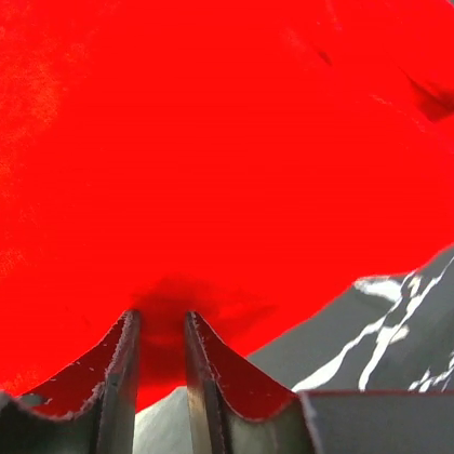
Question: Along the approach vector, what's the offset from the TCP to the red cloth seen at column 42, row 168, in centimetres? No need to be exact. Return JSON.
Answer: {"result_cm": 3}

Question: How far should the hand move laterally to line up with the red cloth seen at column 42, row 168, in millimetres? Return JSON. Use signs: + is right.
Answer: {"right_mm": -36}

